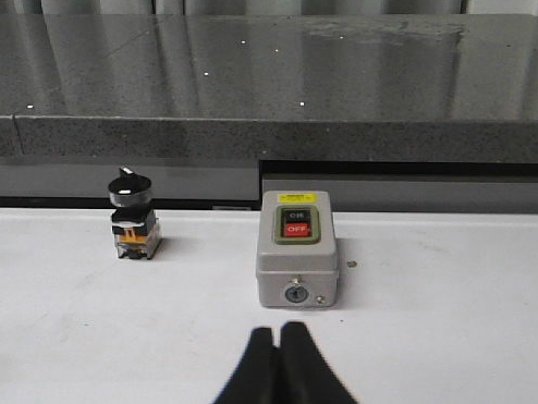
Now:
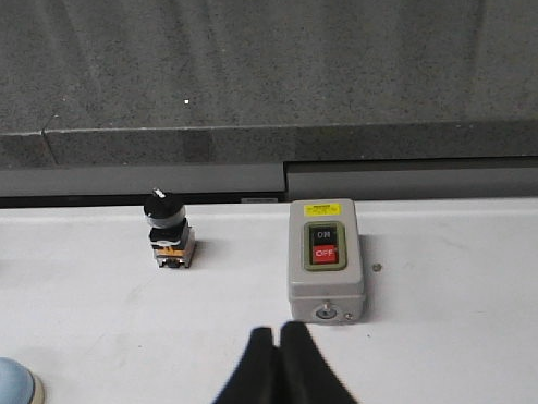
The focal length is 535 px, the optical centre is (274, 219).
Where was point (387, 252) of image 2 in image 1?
[362, 252]
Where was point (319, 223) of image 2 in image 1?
[292, 207]
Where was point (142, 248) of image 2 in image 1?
[102, 243]
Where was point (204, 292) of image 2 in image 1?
[165, 280]
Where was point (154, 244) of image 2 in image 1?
[115, 226]
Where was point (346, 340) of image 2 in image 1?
[318, 324]
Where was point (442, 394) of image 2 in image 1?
[423, 374]
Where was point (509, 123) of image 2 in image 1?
[483, 125]
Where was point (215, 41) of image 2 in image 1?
[198, 68]
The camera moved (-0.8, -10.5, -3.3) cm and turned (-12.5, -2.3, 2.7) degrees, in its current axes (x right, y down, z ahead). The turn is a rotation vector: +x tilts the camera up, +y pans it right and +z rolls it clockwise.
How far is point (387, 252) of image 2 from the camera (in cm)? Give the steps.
In image 1: (362, 252)
Lens distortion: small
Corrected for the turn = (362, 252) rotated by (12.5, 2.3, -2.7) degrees = (384, 130)
Disparity in y = 130 − 252 = -122 px
Pixels from centre = 130 − 219 = -89 px
Depth = (focal length × move down − pixels from centre × move ahead) ÷ disparity = (535 × (-10.5) − (-89) × (-3.3)) ÷ (-122) = (-5617.5 − 293.7) ÷ (-122) = -5911.2 ÷ (-122) = 48.5 cm
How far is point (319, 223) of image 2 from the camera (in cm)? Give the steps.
In image 1: (292, 207)
Lens distortion: small
Corrected for the turn = (292, 207) rotated by (12.5, 2.3, -2.7) degrees = (311, 86)
Disparity in y = 86 − 223 = -137 px
Pixels from centre = 86 − 219 = -133 px
Depth = (focal length × move down − pixels from centre × move ahead) ÷ disparity = (535 × (-10.5) − (-133) × (-3.3)) ÷ (-137) = (-5617.5 − 438.9) ÷ (-137) = -6056.4 ÷ (-137) = 44.2 cm
